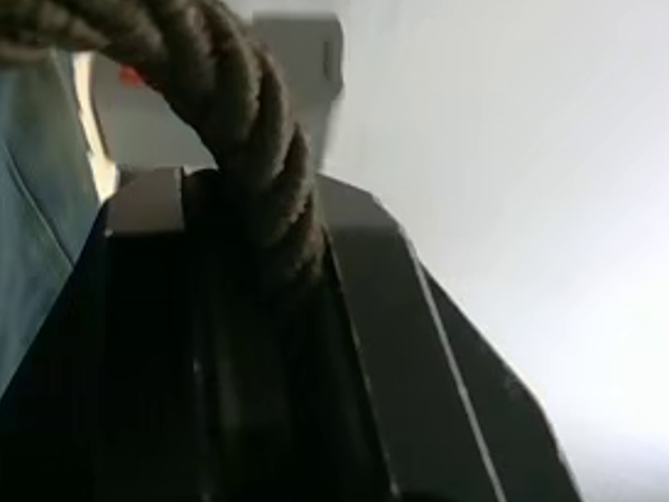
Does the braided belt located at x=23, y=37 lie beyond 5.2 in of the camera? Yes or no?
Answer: No.
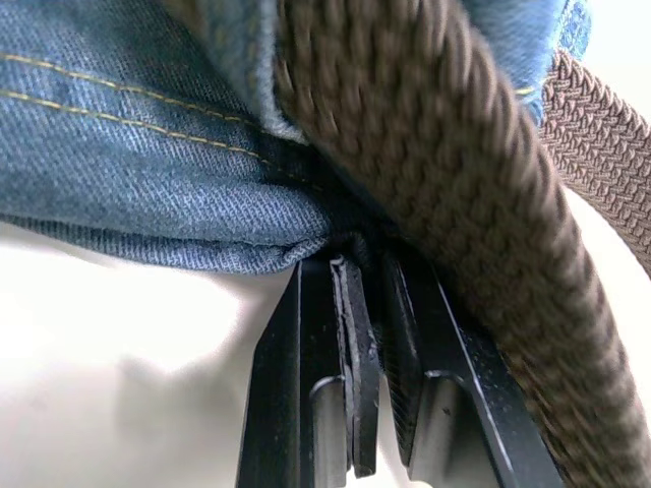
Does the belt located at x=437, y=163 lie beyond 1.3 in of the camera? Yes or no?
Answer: Yes.
